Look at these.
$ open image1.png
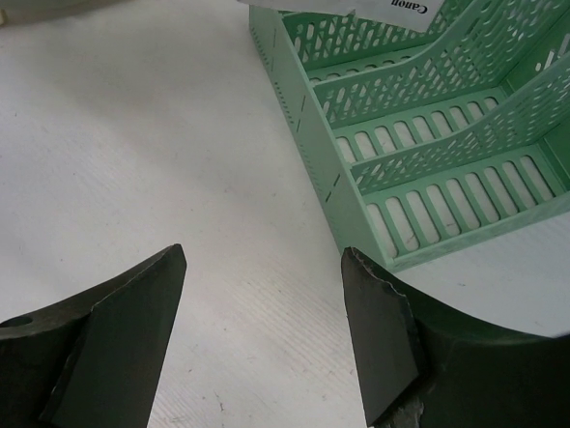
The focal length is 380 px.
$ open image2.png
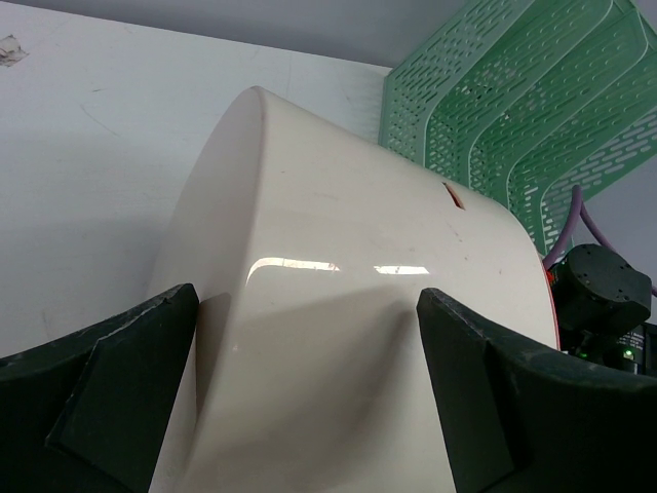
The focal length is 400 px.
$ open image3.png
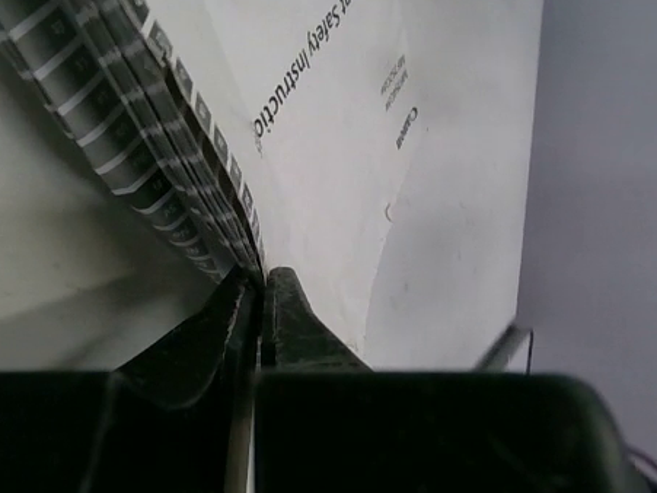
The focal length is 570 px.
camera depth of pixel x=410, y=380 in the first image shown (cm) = 7.7
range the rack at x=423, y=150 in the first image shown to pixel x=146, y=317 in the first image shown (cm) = 27.5
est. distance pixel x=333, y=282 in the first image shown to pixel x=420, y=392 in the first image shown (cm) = 28.1
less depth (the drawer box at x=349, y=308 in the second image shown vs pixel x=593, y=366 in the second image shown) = pixel x=593, y=366 in the second image shown
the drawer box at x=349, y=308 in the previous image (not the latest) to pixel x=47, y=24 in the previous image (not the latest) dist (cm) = 40.9
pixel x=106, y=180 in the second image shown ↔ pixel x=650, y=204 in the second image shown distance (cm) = 88.5
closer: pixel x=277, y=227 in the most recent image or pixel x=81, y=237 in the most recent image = pixel x=81, y=237 in the most recent image
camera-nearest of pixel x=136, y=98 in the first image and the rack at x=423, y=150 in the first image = rack at x=423, y=150 in the first image
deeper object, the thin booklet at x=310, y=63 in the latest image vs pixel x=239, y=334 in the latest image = thin booklet at x=310, y=63 in the latest image
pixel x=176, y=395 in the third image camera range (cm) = 6.7
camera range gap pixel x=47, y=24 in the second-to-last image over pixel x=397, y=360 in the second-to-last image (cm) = 21.5
